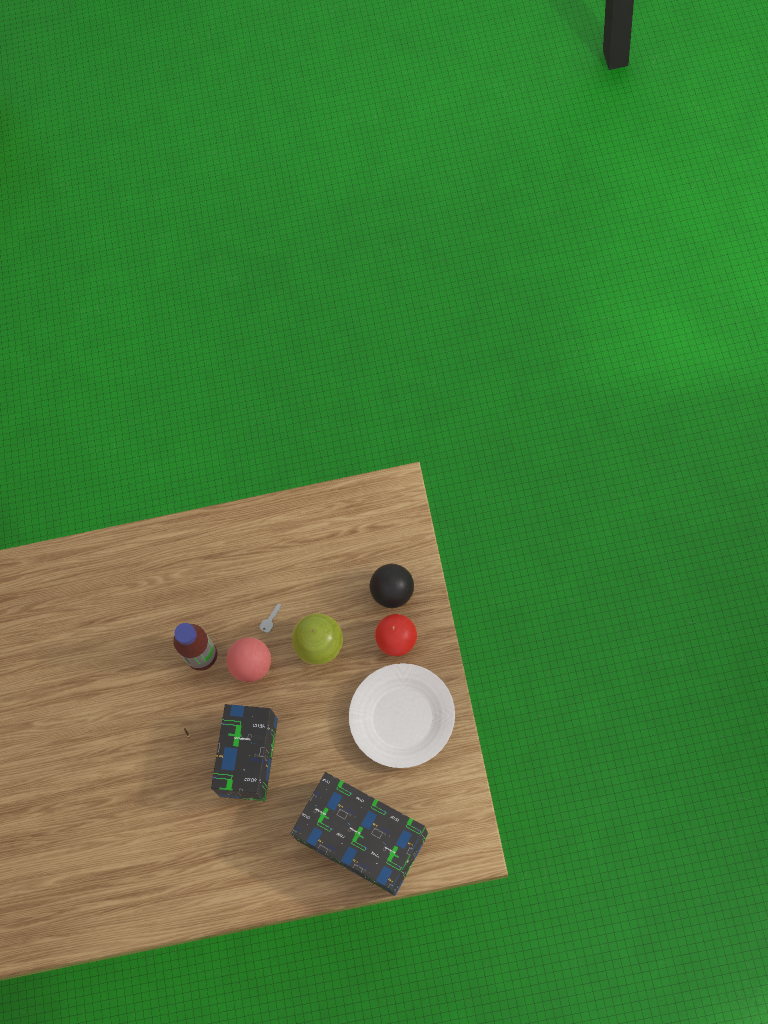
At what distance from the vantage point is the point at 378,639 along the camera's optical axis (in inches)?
83.26

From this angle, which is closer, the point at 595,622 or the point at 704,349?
the point at 595,622

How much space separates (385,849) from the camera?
197.4 cm

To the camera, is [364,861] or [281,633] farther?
[281,633]

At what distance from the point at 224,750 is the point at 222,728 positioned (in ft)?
0.11

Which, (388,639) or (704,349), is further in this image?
(704,349)

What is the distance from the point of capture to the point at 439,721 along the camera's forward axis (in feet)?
6.87

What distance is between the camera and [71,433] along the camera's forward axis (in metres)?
3.11

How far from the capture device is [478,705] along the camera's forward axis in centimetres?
278.6

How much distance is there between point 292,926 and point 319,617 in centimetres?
82.7

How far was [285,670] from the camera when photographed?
2.16m

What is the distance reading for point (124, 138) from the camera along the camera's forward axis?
339.9 centimetres

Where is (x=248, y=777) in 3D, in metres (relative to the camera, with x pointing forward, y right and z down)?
(2.036, -0.194, 0.379)

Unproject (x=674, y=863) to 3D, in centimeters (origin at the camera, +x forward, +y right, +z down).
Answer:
(263.5, 53.7, 65.0)

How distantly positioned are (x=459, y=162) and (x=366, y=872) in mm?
1857

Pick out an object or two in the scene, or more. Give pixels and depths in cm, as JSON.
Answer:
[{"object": "box", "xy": [360, 833], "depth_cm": 198.6}]

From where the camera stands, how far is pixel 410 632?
210.9cm

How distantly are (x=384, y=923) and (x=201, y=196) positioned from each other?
1694mm
